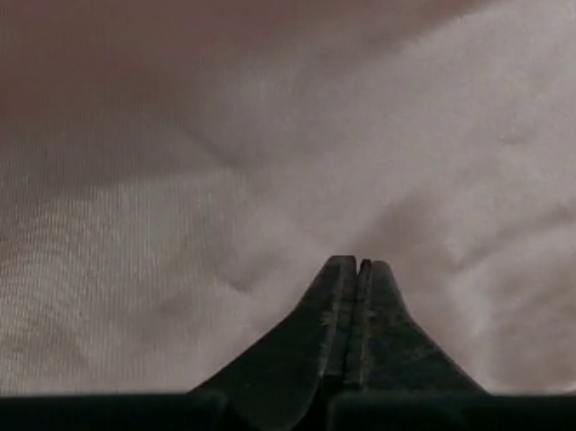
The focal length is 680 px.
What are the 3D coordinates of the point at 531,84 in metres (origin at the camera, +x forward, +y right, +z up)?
(0.187, 0.070, 0.038)

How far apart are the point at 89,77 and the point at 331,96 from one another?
0.186 feet

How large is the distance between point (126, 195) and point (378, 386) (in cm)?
10.8

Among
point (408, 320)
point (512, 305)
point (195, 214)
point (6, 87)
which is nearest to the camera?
point (408, 320)

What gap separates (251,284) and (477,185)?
7.3cm

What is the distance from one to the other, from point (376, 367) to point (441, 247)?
0.13 meters

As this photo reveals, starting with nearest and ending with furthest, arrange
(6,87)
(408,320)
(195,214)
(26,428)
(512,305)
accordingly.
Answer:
(26,428) < (408,320) < (6,87) < (195,214) < (512,305)

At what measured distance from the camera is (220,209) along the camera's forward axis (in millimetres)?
180

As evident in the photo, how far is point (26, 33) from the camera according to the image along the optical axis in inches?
5.78

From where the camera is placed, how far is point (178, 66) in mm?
158

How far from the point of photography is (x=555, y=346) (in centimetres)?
24.9

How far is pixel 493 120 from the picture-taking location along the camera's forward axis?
189 mm

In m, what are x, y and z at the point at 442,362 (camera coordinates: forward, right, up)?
(0.086, 0.020, -0.019)

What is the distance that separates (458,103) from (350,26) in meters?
0.04

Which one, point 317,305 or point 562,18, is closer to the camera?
point 317,305

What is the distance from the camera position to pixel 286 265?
19.4cm

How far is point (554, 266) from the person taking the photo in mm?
227

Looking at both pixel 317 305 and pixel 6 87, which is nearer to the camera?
pixel 317 305

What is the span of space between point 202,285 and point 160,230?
0.02 metres

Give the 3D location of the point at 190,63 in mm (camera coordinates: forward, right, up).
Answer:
(158, -22, 35)

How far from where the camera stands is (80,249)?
0.573ft

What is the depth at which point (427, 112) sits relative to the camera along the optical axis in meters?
0.18

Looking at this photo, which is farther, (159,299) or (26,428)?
(159,299)
